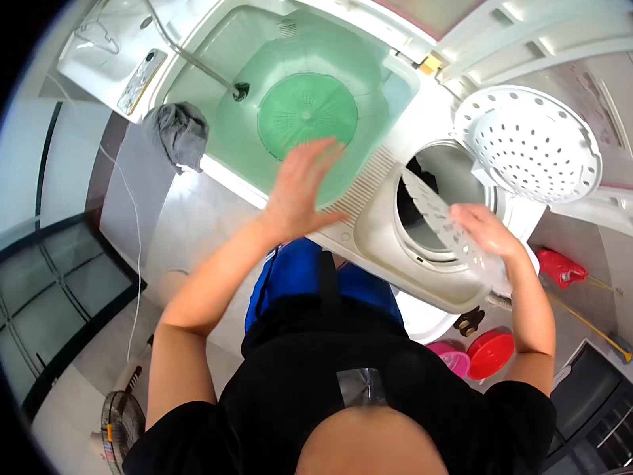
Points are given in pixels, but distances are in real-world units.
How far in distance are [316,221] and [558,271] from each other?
48.15 inches

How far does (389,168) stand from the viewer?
36.5cm

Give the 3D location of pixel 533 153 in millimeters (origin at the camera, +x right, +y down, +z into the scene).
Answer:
(276, -117, 206)

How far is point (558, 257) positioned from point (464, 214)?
1.080 metres

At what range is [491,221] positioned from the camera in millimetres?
273

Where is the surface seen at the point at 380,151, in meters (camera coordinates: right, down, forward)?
(0.099, -0.139, 0.361)

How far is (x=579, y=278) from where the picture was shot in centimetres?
65.9

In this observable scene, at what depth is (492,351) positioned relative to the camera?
150.5 centimetres

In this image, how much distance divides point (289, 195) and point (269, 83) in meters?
0.654

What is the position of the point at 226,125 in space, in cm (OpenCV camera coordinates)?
(-29.3, -34.6, 66.5)

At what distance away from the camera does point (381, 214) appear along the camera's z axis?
0.400 meters

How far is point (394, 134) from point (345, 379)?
34.9 centimetres

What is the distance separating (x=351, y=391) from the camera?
179 millimetres

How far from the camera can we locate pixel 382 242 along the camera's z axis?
409 mm

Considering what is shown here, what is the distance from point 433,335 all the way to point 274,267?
0.937 m

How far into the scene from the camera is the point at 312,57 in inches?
27.35

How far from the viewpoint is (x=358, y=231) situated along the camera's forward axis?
0.409m
